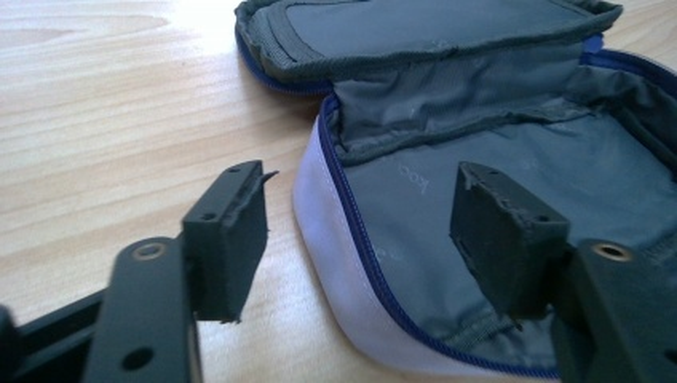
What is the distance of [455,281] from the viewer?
0.15 meters

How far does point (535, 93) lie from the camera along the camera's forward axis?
0.21 meters

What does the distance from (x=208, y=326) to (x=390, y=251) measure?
0.08 meters

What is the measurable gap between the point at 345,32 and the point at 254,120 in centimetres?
6.6

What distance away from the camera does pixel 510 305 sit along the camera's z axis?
0.08 metres

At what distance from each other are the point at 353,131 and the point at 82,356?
13.6 cm

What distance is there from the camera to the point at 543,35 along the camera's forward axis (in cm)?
18.7

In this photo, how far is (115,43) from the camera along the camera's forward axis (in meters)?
0.19

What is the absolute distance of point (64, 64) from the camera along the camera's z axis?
0.18m

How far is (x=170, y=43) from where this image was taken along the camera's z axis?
198 mm

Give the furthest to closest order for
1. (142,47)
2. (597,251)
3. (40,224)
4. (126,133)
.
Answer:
1. (142,47)
2. (126,133)
3. (40,224)
4. (597,251)

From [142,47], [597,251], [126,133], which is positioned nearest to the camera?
[597,251]

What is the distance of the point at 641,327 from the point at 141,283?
8.5 cm

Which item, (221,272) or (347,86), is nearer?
(221,272)

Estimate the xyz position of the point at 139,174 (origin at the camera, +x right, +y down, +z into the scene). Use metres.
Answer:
(-0.091, -0.008, 0.157)

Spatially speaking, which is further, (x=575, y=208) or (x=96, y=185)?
(x=575, y=208)

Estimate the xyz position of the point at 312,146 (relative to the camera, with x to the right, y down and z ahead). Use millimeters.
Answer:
(-11, -19, 145)

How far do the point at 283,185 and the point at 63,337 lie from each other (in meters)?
0.11

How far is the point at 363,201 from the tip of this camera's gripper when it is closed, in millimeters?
54

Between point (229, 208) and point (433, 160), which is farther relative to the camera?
point (433, 160)

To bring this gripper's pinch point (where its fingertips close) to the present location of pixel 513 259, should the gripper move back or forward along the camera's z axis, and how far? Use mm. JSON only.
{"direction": "back", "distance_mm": 31}

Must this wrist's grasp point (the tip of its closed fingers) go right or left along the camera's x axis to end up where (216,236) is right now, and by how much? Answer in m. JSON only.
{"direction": "left", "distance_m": 0.031}

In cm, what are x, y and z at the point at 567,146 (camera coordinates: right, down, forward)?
(13.3, -2.7, 20.0)

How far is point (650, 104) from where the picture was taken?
0.20m

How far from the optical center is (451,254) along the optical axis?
15.4 cm

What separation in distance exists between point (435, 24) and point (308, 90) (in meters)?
0.08

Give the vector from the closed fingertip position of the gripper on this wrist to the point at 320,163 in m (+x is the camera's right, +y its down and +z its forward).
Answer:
(-0.012, -0.006, 0.029)
